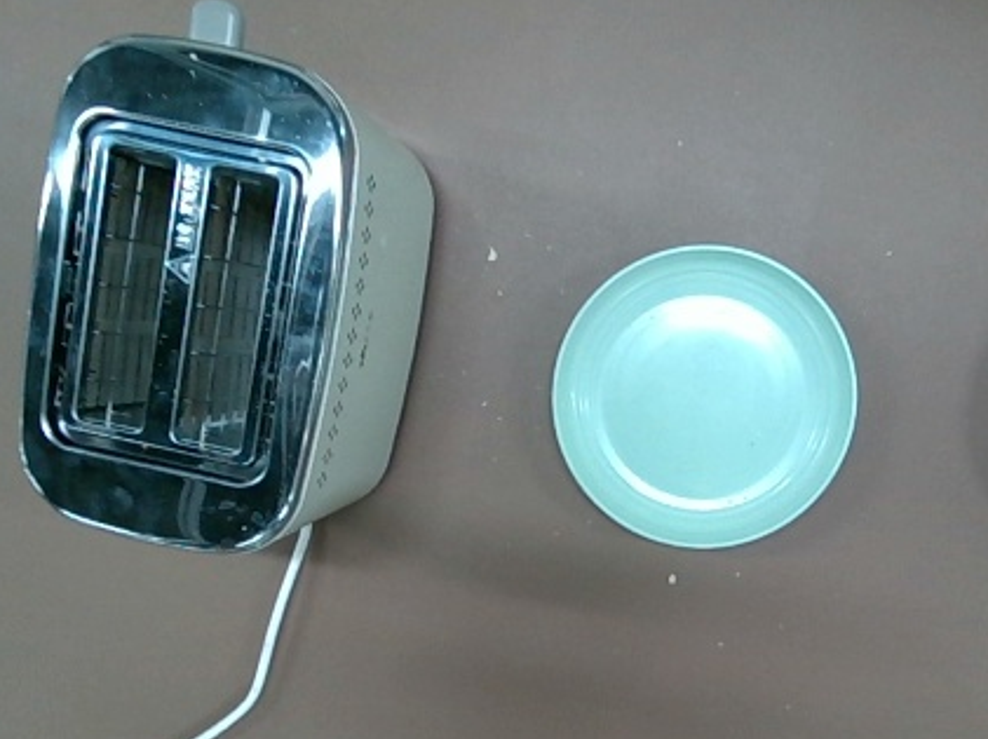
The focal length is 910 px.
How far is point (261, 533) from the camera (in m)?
0.468
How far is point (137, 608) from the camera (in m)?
0.670
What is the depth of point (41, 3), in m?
0.615
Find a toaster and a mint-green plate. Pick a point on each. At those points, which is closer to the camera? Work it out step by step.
Toaster: pixel (235, 231), depth ≈ 47.2 cm
Mint-green plate: pixel (705, 395), depth ≈ 61.7 cm
Compare the depths: 47.2 < 61.7
Closer: toaster
